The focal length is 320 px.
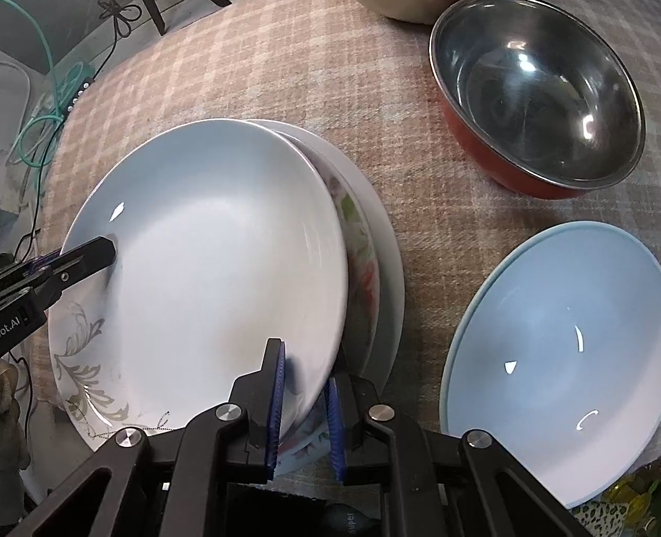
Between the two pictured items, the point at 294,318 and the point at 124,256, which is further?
the point at 124,256

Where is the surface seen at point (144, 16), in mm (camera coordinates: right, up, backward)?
(-287, 413, -337)

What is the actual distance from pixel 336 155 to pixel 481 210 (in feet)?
0.262

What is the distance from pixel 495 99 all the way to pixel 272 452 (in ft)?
0.594

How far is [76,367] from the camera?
0.148 metres

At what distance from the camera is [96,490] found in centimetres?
4.5

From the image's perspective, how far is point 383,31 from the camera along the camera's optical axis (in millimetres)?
184

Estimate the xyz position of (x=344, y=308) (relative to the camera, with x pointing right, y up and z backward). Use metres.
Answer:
(0.005, -0.014, -0.109)

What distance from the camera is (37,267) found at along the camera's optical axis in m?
0.135

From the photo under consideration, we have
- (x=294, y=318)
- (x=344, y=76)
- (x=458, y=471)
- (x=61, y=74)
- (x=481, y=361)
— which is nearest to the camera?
(x=458, y=471)

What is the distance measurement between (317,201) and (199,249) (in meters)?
0.073

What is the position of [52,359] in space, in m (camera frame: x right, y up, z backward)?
(-0.173, -0.059, -0.142)

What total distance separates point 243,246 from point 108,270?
0.325 feet

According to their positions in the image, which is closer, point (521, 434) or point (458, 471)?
point (458, 471)

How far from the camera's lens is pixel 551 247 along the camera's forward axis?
92 millimetres

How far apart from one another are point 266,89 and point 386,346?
185mm

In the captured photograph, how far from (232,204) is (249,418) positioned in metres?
0.112

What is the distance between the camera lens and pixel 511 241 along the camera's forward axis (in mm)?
149

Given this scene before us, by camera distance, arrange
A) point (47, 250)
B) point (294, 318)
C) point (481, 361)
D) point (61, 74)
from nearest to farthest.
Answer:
point (481, 361), point (294, 318), point (47, 250), point (61, 74)

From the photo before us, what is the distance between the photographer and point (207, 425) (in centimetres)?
6.9

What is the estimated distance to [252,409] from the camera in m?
0.080

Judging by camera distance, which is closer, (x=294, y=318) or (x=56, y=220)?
(x=294, y=318)

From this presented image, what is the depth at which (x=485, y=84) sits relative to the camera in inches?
5.33
